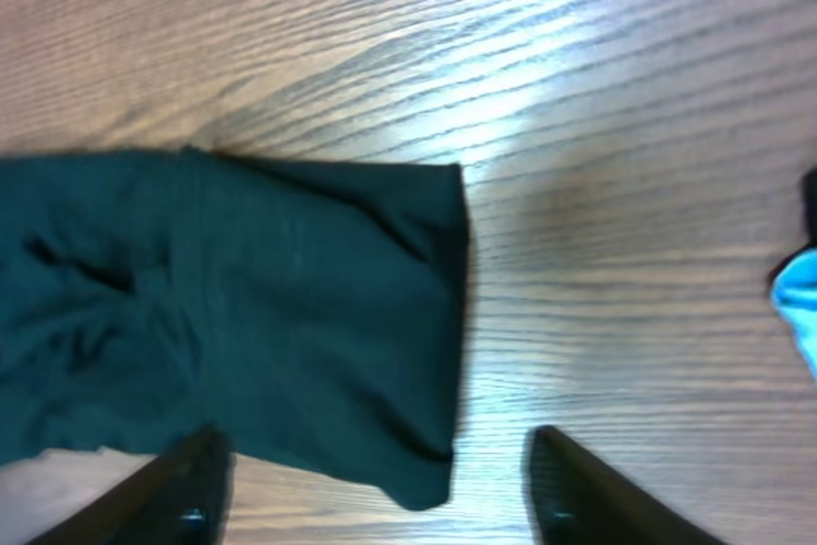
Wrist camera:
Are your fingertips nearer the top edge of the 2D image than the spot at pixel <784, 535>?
yep
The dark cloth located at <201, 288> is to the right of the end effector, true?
nope
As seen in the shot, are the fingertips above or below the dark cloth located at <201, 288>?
below
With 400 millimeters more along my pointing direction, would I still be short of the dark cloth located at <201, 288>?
nope
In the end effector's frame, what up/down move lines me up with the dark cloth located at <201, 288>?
down 66 millimeters
